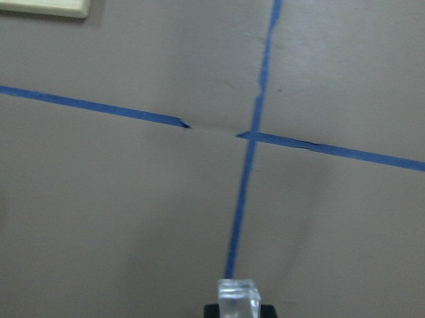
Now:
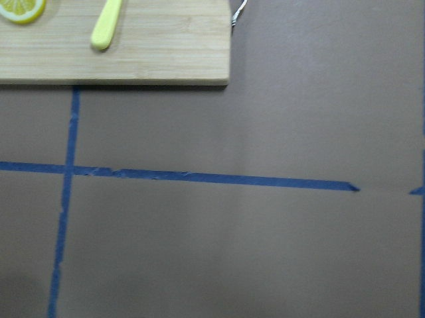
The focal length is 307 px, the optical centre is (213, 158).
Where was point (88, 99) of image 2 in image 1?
out of view
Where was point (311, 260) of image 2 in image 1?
[133, 186]
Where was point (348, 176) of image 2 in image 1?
[181, 113]
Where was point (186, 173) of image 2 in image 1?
[35, 93]
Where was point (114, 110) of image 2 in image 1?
out of view
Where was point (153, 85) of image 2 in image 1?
[21, 11]
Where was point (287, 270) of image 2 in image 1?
[109, 193]
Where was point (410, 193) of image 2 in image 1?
[236, 135]
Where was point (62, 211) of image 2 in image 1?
out of view
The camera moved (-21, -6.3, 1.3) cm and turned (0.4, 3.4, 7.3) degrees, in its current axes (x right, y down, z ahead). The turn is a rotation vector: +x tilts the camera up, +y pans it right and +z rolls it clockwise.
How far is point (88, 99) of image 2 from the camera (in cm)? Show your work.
Same point in image 1: out of view, so can't triangulate
Depth ~ 35.0 cm
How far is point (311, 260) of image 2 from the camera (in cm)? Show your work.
Same point in image 1: (133, 186)
Lens distortion: small
Corrected for the turn = (133, 186) rotated by (-0.4, -3.4, -7.3) degrees = (118, 200)
Disparity in x = 118 - 311 = -193 px
Pixels from centre = 118 - 213 = -95 px
Depth = (focal length * move right - pixels from centre * move ahead) / disparity = (307 * (-21) - (-95) * 1.3) / (-193) = (-6447 - (-123.5)) / (-193) = -6323.5 / (-193) = 32.8 cm
